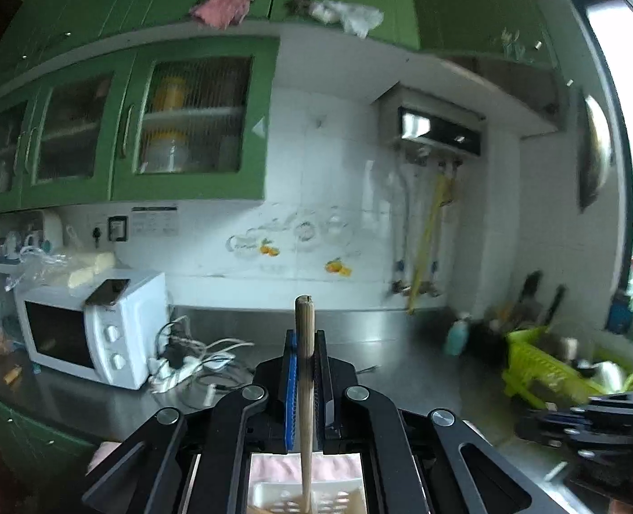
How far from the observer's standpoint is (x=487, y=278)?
3.023ft

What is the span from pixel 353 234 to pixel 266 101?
556mm

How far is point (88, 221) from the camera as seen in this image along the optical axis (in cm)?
74.6

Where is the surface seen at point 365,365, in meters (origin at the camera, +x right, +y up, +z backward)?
(0.161, -0.346, -0.832)

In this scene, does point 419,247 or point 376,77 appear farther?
point 419,247

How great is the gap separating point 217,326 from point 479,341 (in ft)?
3.158

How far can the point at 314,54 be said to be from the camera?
578mm

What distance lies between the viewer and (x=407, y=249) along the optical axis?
1.003 m

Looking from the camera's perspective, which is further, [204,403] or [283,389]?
[204,403]

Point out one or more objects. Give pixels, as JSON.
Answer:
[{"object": "wooden chopstick", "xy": [305, 408]}]

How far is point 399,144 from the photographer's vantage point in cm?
83.8

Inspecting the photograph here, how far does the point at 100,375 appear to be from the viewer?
49.2cm

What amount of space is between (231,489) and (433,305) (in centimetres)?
114.9

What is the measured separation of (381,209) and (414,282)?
0.307m

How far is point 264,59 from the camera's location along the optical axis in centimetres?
50.9

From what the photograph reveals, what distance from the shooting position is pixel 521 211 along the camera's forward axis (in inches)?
35.82

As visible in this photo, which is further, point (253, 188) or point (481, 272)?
point (481, 272)

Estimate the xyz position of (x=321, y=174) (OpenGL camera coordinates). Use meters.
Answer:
(0.019, 0.277, -0.905)
